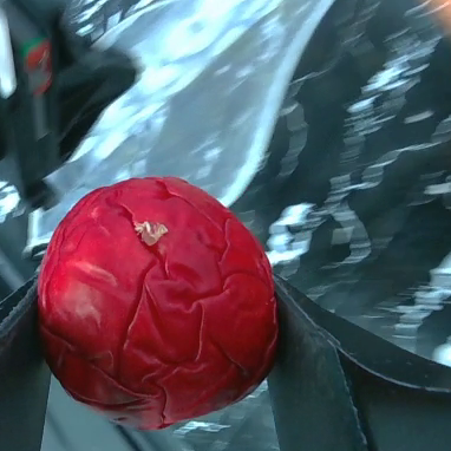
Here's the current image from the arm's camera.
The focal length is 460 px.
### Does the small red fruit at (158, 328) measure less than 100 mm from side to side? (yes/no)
Yes

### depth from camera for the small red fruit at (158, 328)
101 mm

